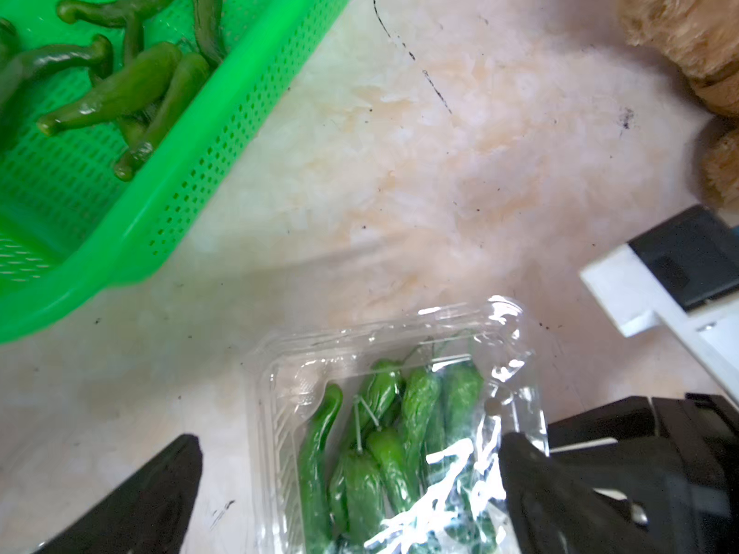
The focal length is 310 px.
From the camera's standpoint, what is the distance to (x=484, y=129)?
253mm

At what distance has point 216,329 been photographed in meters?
0.194

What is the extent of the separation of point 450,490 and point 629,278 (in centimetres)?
13.1

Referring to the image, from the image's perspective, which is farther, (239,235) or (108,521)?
(239,235)

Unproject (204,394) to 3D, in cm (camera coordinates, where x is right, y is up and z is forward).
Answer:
(-10.3, -6.8, 18.6)

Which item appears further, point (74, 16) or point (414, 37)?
point (414, 37)

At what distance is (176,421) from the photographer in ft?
0.594

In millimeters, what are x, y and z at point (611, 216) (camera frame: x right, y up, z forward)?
(186, 44, 256)

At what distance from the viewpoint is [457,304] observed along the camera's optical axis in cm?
22.3

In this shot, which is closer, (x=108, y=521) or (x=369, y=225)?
(x=108, y=521)

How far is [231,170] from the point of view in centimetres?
21.4

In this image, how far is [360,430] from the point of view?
176 millimetres

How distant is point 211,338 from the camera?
0.193 meters

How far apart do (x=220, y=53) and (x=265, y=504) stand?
27.9cm

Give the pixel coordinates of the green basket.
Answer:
(187, 192)

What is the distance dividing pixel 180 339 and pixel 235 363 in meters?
0.038

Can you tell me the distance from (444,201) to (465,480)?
0.169m

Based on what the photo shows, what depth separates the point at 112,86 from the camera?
0.166 meters
